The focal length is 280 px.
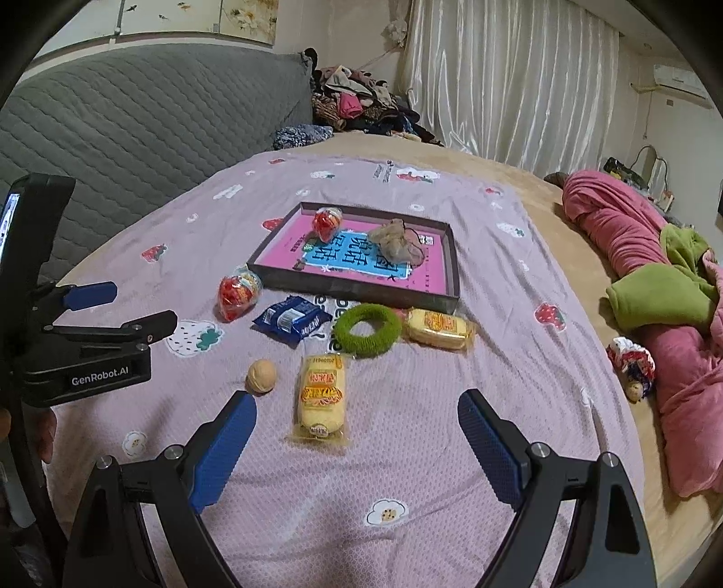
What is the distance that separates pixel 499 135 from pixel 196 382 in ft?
9.265

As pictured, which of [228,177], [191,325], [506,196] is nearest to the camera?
[191,325]

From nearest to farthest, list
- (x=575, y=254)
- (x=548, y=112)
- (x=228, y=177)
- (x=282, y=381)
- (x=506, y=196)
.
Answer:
(x=282, y=381) → (x=575, y=254) → (x=228, y=177) → (x=506, y=196) → (x=548, y=112)

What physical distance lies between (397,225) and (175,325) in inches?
14.01

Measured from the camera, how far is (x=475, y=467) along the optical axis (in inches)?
8.29

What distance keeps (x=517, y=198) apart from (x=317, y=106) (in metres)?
1.448

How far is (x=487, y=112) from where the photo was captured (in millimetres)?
1791

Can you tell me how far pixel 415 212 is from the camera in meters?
0.569

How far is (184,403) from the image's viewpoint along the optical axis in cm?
23.5

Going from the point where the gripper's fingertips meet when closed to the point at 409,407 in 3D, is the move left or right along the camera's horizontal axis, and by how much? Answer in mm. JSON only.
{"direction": "right", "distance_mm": 47}

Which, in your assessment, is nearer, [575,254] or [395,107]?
[575,254]

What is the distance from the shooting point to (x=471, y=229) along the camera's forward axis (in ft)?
1.784

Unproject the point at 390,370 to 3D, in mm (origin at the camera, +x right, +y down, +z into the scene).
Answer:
(33, 56, 286)

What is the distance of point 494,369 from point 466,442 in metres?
0.102

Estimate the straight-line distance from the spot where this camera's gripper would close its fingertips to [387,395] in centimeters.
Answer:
14.1

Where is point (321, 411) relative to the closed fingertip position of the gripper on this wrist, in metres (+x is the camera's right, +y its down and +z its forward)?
(-0.033, 0.042, 0.089)

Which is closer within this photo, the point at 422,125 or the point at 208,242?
the point at 208,242

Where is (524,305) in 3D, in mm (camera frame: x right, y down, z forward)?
(260, -16, 383)

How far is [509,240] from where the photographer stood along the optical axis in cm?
53.3

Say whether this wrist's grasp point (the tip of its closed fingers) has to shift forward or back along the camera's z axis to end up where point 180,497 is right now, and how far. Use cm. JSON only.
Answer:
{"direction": "back", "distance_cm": 8.0}

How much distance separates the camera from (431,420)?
0.804 ft

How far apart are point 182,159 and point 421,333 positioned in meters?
0.897

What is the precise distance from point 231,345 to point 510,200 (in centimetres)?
86.5

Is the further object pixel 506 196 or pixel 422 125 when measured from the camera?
pixel 422 125

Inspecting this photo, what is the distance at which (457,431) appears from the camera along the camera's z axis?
239mm

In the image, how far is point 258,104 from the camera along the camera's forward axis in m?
0.933

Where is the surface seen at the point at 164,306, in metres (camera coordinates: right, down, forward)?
(-0.280, -0.013, 0.328)
